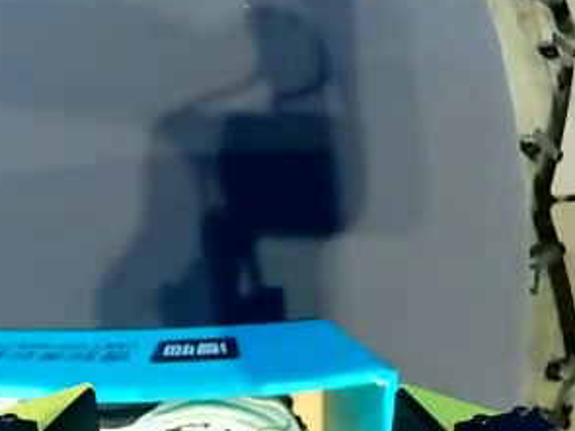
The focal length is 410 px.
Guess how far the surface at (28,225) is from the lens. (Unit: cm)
about 30.5 centimeters

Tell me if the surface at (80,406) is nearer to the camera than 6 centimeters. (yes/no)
no

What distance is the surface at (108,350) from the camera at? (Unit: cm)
about 25.6 centimeters

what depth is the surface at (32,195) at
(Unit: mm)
about 307 millimeters

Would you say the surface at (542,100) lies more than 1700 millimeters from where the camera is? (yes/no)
no

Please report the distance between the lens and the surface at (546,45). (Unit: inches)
about 51.3 inches

